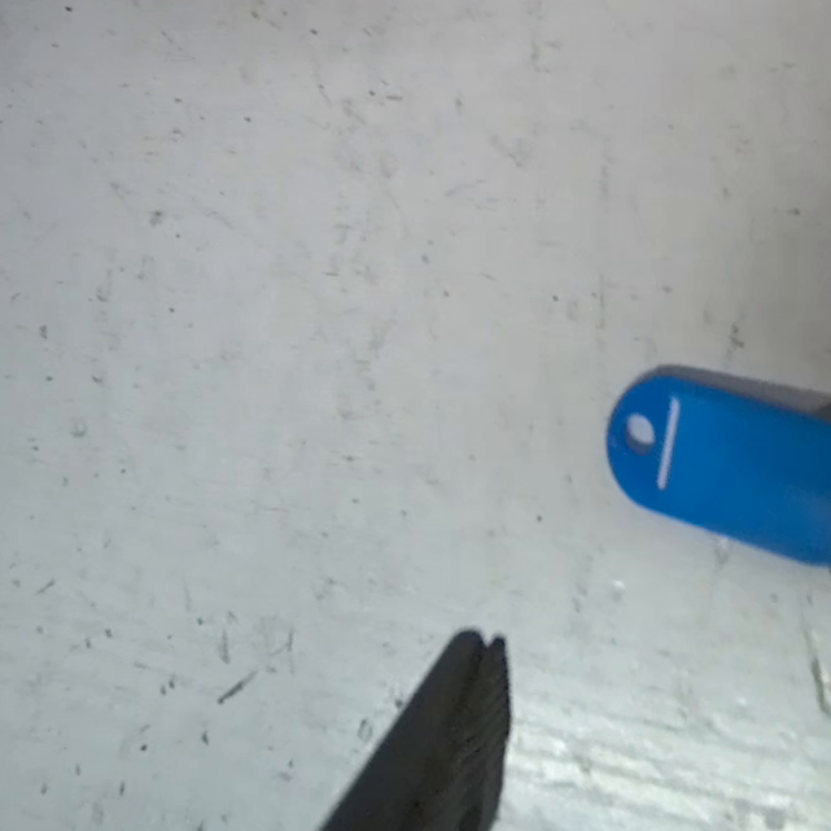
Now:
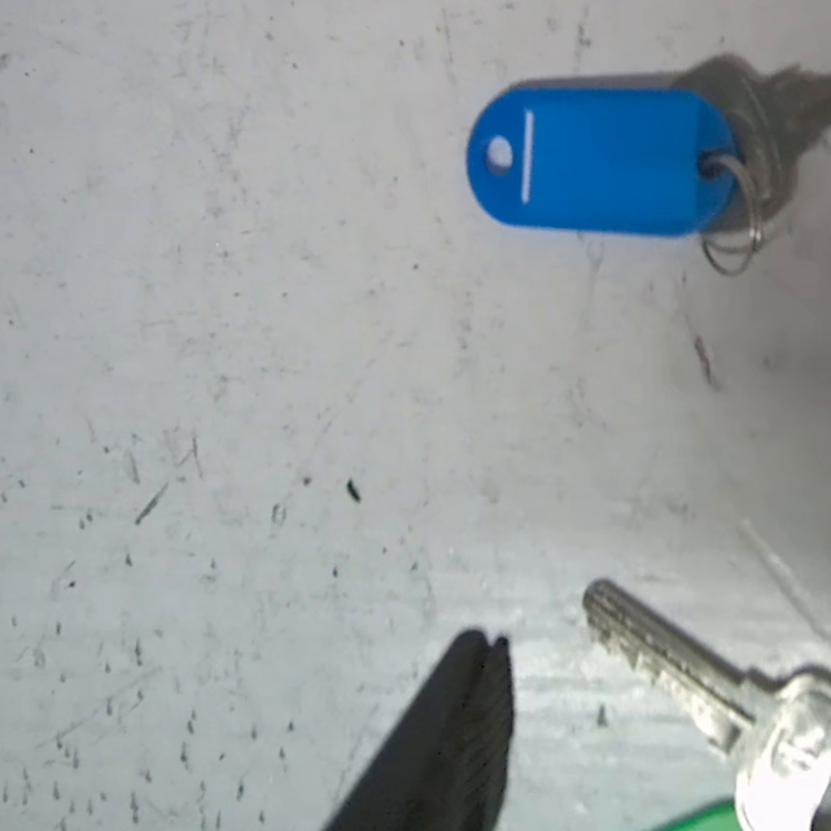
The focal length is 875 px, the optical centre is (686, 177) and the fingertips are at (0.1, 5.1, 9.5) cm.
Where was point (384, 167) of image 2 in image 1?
[521, 414]
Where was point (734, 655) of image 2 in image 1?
out of view
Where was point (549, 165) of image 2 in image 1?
[690, 458]
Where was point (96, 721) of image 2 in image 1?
out of view
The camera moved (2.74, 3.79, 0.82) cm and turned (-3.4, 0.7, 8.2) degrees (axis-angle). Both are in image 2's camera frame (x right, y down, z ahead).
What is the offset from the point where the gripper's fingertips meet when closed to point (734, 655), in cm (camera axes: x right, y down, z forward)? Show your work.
In image 1: out of view, so can't triangulate
Depth by eye ≈ 13.8 cm
Right of the camera ≈ 0.8 cm
Down from the camera ≈ 7.0 cm
Offset = (right, down, depth) - fingertips = (0.8, 7.0, 13.8) - (0.1, 5.1, 9.5) = (0.7, 1.9, 4.3) cm
Between the fingers? no
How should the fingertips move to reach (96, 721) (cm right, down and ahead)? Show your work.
In image 1: out of view, so can't triangulate
Depth by eye ≈ 18.0 cm
Right of the camera ≈ -12.2 cm
Down from the camera ≈ 10.5 cm
Offset = (right, down, depth) - fingertips = (-12.2, 10.5, 18.0) - (0.1, 5.1, 9.5) = (-12.3, 5.4, 8.5) cm
Between the fingers? no
